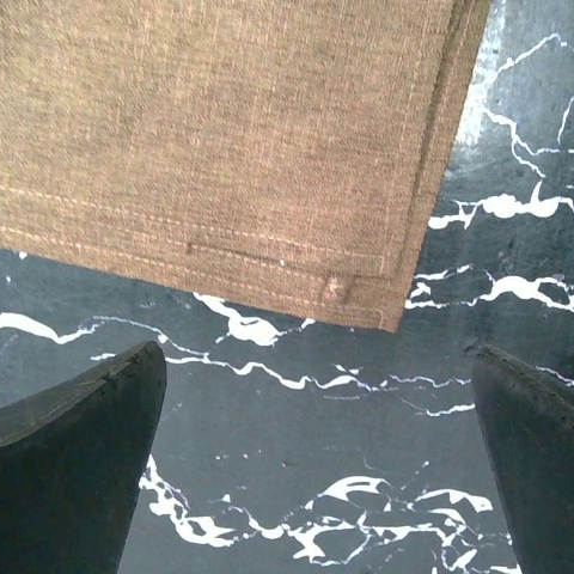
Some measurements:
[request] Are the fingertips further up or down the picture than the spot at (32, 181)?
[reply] Down
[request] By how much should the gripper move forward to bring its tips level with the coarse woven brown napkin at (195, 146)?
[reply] 8.1 cm
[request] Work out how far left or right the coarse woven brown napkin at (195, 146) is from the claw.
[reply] Left by 4.6 cm
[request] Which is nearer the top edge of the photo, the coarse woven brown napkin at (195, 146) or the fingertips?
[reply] The coarse woven brown napkin at (195, 146)
